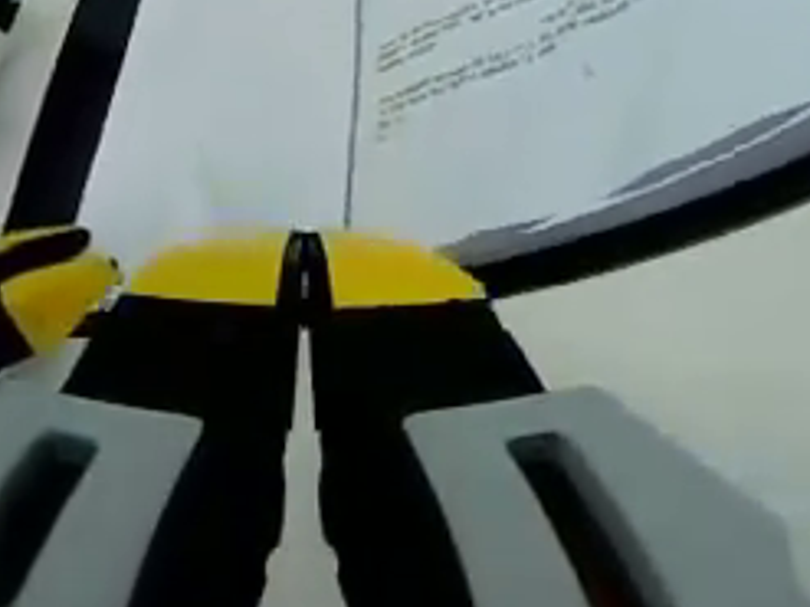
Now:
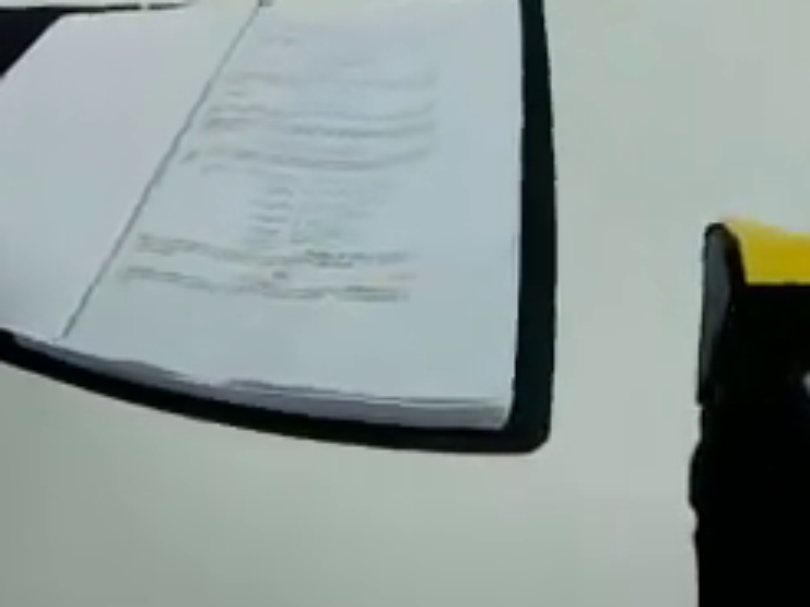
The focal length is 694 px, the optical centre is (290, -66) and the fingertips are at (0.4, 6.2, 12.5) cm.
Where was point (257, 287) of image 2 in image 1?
[577, 17]
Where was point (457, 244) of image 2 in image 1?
out of view
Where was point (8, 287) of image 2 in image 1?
[244, 220]
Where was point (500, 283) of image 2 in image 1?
out of view
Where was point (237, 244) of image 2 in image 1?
out of view
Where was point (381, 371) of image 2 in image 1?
out of view
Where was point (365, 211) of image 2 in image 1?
out of view
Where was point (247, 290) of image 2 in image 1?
[567, 30]
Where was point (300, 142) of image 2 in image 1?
out of view
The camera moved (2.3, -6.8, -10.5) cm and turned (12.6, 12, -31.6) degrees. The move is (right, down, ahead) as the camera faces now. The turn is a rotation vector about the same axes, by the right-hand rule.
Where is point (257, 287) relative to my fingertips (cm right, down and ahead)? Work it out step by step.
Match in image 1: (577, 17)
Lens distortion: too large to triangulate
Estimated depth ≈ 26.4 cm
Right of the camera ≈ -1.4 cm
Down from the camera ≈ 14.8 cm
From the fingertips = (right, down, depth) - fingertips = (-1.4, 14.8, 26.4) - (0.4, 6.2, 12.5) = (-1.8, 8.6, 13.9) cm
Would closing now pinch that exact spot? no
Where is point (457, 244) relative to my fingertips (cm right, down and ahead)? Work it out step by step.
Match in image 1: out of view, so can't triangulate
Estimated depth ≈ 26.4 cm
Right of the camera ≈ 7.0 cm
Down from the camera ≈ 13.0 cm
From the fingertips = (right, down, depth) - fingertips = (7.0, 13.0, 26.4) - (0.4, 6.2, 12.5) = (6.6, 6.8, 13.9) cm
Would closing now pinch that exact spot? no
